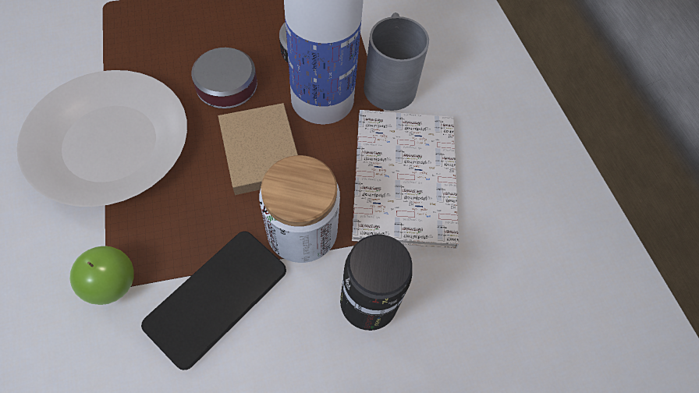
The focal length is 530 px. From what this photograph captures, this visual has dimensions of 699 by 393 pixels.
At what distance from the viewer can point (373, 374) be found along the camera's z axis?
22.79 inches

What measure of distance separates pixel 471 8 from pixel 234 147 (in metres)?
0.446

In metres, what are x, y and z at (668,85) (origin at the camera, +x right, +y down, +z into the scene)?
(0.399, -0.139, 0.663)

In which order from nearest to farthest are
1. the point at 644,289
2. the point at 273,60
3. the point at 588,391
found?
the point at 588,391 → the point at 644,289 → the point at 273,60

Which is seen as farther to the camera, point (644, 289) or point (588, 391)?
point (644, 289)

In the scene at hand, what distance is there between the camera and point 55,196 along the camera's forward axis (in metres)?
0.630

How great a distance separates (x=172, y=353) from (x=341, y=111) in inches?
14.33

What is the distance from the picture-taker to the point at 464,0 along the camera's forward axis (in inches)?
33.51

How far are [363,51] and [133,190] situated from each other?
0.380 metres

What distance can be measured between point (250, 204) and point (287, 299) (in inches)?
5.15

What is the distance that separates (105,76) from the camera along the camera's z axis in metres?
0.717

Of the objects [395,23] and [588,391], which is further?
[395,23]

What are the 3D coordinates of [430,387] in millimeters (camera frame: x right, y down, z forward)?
(87, 208, 576)

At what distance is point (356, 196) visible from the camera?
26.05 inches

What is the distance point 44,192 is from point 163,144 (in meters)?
0.148

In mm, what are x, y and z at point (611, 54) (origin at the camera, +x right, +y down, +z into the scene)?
(367, -200, 745)

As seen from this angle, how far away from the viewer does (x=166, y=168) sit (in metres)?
0.655

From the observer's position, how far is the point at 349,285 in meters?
0.507

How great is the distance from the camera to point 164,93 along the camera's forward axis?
27.94 inches

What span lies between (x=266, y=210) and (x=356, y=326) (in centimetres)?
16.5

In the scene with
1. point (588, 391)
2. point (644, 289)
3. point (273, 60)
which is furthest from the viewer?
point (273, 60)

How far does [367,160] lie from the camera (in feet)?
2.254
